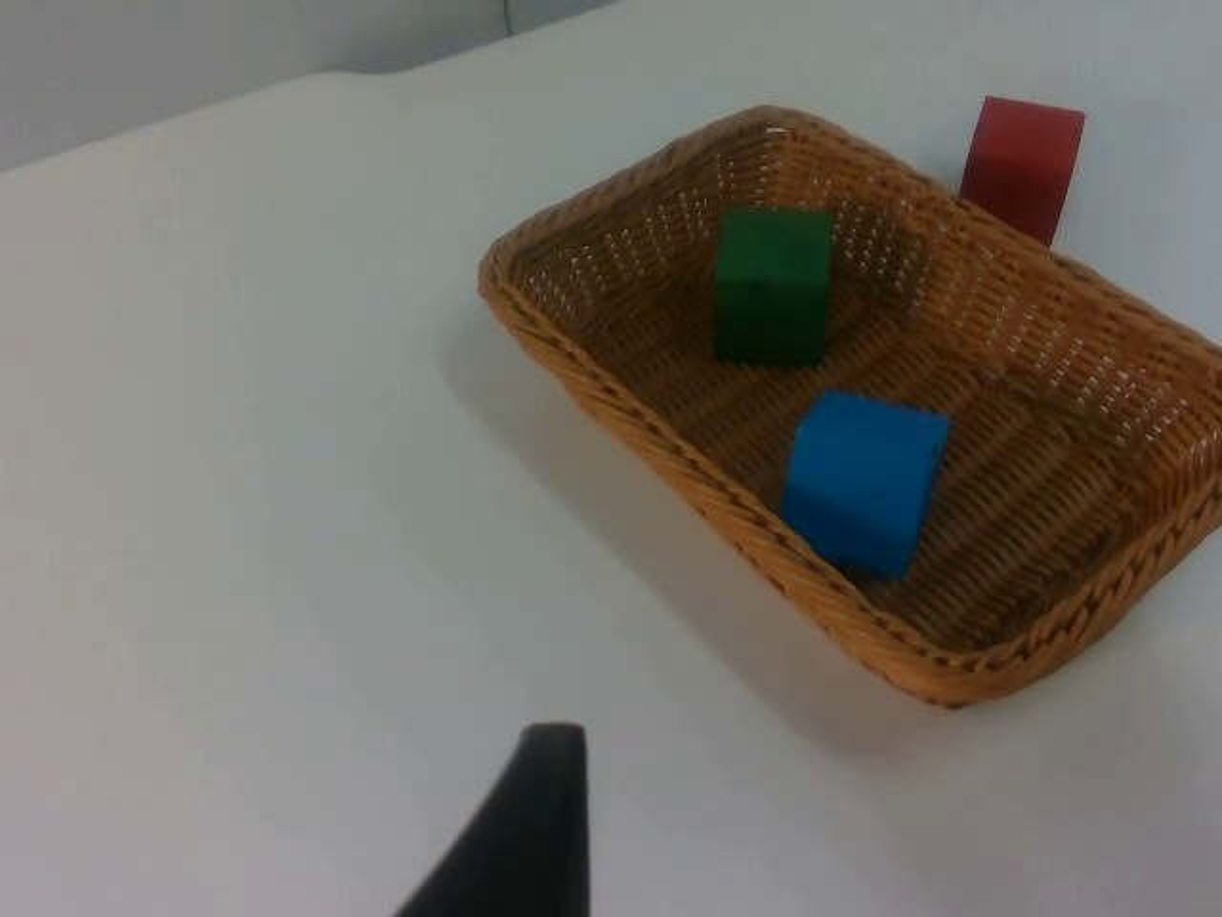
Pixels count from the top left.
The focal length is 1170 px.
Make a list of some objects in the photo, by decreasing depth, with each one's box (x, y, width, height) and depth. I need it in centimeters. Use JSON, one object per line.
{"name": "red cube", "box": [960, 96, 125, 149], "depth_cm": 56.5}
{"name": "green cube", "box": [714, 210, 118, 157], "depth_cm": 49.9}
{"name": "brown wicker basket", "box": [479, 107, 743, 600], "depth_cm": 49.2}
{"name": "blue cube", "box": [781, 392, 170, 187], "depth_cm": 42.2}

